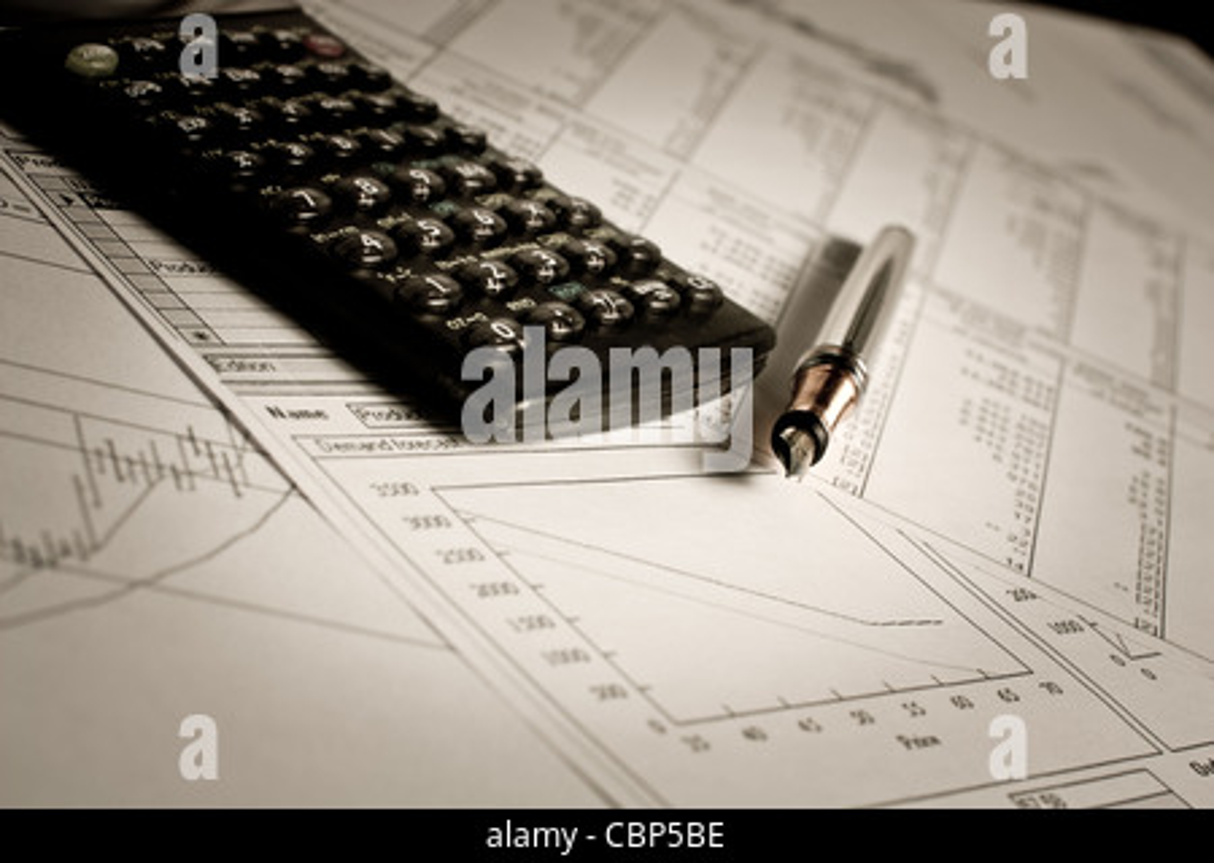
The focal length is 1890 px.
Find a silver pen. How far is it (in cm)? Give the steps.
Location: (843, 351)
Opposite edges: (786, 470), (902, 227)
Size in the image = sqrt((902 - 786)**2 + (470 - 227)**2) = 269 px
Actual size ~ 4.7 cm
Depth = focal length * actual size / size in the image = 1890 * 4.7 / 269 = 33.0 cm
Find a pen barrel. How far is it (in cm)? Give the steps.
Location: (870, 295)
Opposite edges: (802, 362), (902, 227)
Size in the image = sqrt((902 - 802)**2 + (362 - 227)**2) = 168 px
Actual size ~ 3.2 cm
Depth = focal length * actual size / size in the image = 1890 * 3.2 / 168 = 36.0 cm
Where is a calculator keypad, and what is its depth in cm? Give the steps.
Location: (392, 195)
Opposite edges: (68, 44), (764, 351)
Size in the image = sqrt((764 - 68)**2 + (351 - 44)**2) = 761 px
Actual size ~ 12.9 cm
Depth = focal length * actual size / size in the image = 1890 * 12.9 / 761 = 32.0 cm
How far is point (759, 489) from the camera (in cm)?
31.2
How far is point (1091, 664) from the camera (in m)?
0.301
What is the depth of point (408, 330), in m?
0.294
